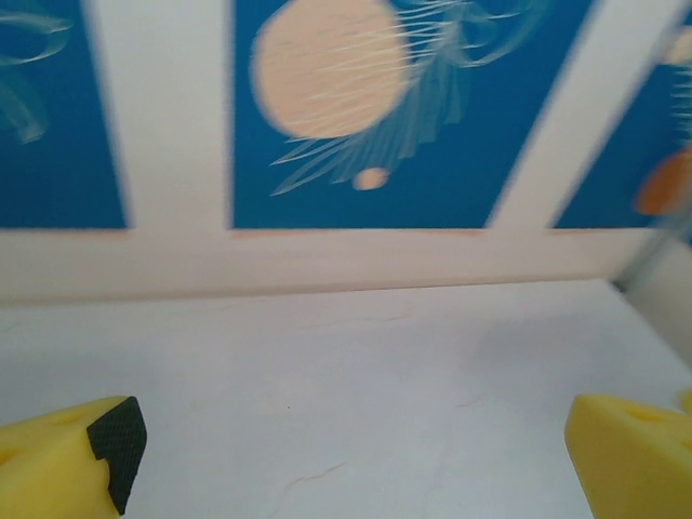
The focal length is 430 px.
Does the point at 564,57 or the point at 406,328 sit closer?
the point at 564,57

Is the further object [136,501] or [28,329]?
[28,329]

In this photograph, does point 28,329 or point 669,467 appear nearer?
point 669,467

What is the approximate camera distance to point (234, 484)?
1.525 ft

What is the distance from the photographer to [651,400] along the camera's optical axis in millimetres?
660

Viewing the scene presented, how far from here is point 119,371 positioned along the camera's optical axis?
0.540 meters

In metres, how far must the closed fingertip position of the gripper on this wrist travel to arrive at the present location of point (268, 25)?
0.440

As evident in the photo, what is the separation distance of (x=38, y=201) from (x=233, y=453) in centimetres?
37.5

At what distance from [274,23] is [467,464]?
555mm

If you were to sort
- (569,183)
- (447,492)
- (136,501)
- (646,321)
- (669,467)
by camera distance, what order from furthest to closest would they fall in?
(646,321), (569,183), (447,492), (136,501), (669,467)

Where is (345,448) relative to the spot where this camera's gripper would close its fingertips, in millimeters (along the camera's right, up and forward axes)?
(-3, -197, 424)

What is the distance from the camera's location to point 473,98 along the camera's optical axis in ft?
1.767

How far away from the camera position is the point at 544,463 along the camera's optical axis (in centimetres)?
54.9

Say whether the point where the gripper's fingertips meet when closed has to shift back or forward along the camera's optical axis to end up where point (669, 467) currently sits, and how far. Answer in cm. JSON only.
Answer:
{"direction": "back", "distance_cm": 2.9}

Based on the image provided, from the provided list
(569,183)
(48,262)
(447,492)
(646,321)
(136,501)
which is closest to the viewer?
(136,501)

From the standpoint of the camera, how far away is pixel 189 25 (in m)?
0.413

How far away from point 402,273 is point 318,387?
25.6cm

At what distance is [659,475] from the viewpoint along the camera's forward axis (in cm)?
6.7

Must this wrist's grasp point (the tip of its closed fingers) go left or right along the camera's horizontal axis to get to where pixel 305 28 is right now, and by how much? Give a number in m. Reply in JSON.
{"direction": "left", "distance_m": 0.044}

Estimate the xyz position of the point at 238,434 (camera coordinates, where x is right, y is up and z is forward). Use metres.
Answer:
(-0.130, -0.210, 0.508)

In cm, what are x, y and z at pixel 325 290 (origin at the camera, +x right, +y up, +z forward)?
(-3.5, -5.3, 71.7)

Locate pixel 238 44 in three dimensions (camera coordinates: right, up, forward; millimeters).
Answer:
(-111, 220, 435)

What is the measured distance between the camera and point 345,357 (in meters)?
0.619

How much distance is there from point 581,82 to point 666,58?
4.80 inches

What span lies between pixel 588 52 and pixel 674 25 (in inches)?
4.46

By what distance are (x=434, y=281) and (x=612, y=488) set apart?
0.697 metres

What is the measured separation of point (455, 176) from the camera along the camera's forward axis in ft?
2.029
